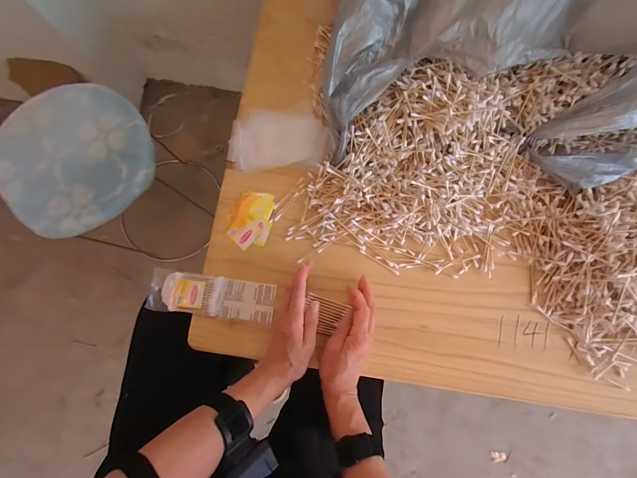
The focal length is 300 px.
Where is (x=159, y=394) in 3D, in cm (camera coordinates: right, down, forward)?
(-37.8, 37.1, 71.2)

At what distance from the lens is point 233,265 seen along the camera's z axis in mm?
477

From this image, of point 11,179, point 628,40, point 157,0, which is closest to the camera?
point 628,40

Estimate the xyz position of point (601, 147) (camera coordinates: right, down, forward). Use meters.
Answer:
(0.451, -0.147, 0.476)

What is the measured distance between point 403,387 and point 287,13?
37.12 inches

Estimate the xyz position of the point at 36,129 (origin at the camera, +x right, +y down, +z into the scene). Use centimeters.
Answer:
(-55.4, -21.5, 58.7)

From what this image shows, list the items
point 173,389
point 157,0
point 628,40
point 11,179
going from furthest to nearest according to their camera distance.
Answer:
point 157,0, point 173,389, point 11,179, point 628,40

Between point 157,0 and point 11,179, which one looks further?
point 157,0

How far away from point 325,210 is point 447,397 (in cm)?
72.8

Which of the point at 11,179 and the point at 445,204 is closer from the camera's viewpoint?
the point at 445,204

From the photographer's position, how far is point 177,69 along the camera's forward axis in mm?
967

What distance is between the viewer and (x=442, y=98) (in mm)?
428

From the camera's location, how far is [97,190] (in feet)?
1.897

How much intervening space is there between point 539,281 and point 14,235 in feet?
4.601

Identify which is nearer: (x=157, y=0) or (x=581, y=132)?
(x=581, y=132)

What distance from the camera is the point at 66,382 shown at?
0.919 meters

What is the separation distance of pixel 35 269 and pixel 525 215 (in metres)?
1.304

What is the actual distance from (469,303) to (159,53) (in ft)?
3.493

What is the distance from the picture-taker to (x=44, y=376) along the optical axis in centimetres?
91.7

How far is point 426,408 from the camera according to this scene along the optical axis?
85.2 centimetres

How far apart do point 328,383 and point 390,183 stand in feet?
0.989

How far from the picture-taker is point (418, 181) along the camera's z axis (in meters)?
0.449

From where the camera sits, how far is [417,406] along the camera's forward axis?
2.792 ft
